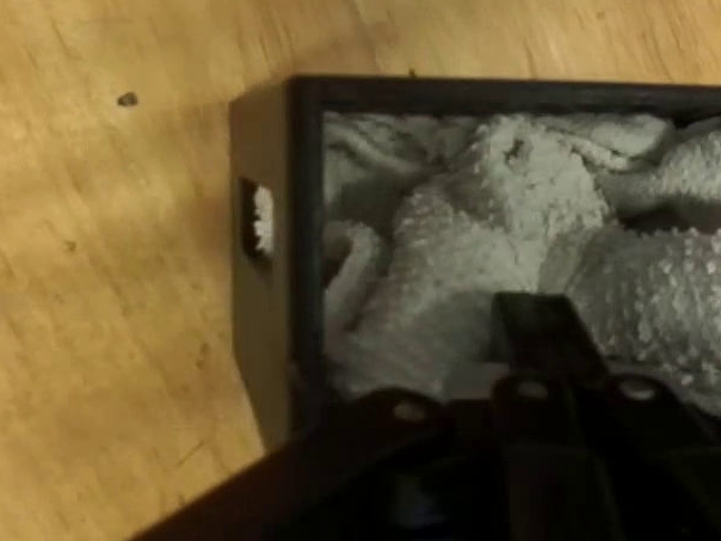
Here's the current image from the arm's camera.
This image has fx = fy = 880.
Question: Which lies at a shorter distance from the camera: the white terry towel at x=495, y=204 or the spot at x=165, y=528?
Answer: The spot at x=165, y=528.

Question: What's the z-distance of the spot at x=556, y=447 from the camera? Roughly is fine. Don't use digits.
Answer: Eleven centimetres.

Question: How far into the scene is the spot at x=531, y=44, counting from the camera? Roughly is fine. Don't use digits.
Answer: Twenty-nine centimetres.

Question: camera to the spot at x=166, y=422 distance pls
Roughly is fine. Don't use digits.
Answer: Twenty-eight centimetres.

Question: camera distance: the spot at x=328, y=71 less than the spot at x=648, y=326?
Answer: Nope.

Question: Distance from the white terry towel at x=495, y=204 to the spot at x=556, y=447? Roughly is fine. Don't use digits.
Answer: Seven centimetres.

